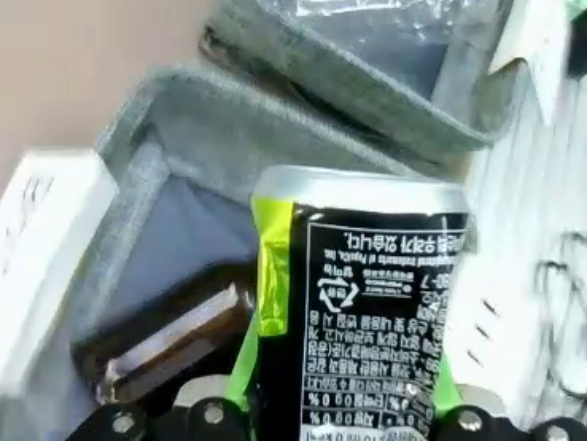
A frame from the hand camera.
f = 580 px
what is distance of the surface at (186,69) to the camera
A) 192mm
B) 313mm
B) 313mm
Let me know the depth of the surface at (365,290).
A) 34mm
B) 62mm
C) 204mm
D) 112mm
D) 112mm
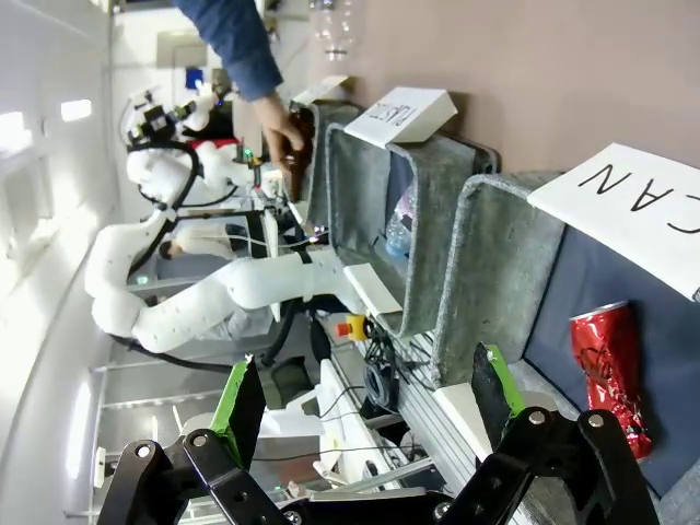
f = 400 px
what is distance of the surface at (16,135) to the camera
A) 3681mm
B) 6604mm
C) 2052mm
C) 2052mm
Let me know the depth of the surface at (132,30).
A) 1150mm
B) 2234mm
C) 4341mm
C) 4341mm
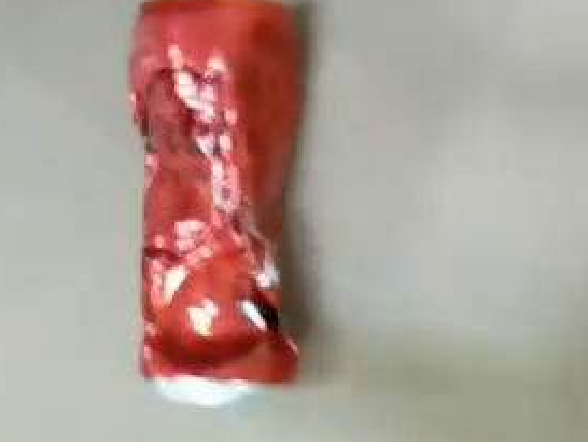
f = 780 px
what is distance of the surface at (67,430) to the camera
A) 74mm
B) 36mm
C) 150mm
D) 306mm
D) 306mm
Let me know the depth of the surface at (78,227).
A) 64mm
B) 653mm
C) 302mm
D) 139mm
C) 302mm
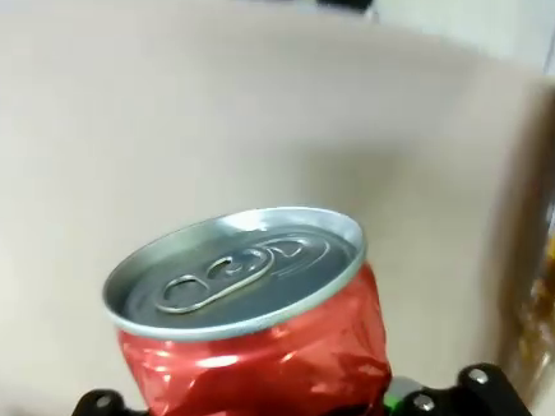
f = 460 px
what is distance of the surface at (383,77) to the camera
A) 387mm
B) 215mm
B) 215mm
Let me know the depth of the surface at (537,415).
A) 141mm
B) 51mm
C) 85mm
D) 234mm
D) 234mm
